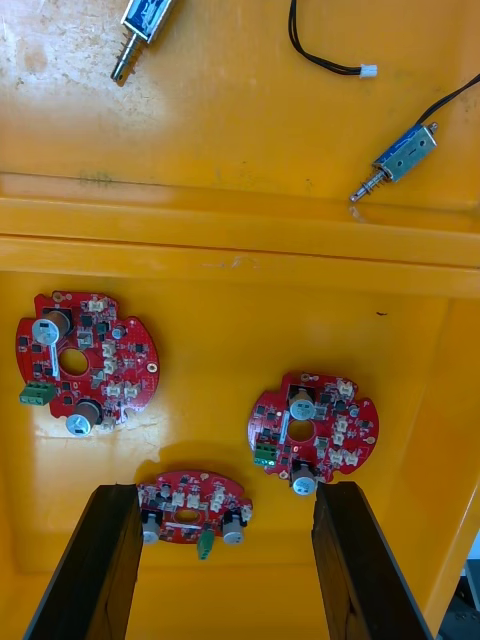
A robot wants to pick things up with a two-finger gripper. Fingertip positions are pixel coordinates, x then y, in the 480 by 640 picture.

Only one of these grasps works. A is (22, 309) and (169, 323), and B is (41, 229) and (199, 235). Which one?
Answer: A

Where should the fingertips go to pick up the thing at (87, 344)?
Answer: [[19, 386], [160, 399]]

